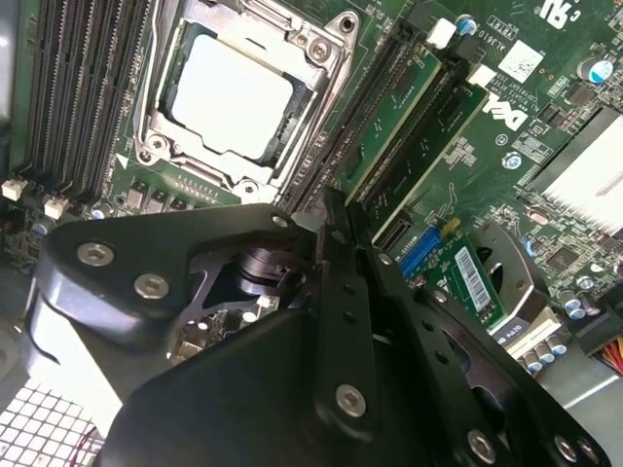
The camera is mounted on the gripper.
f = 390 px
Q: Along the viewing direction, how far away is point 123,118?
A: Around 0.18 meters
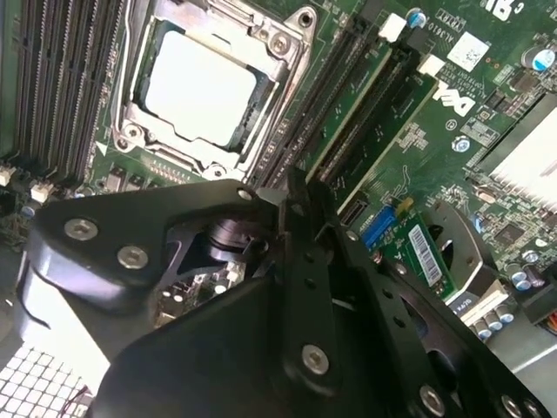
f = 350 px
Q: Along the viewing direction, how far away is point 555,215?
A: Around 0.18 meters
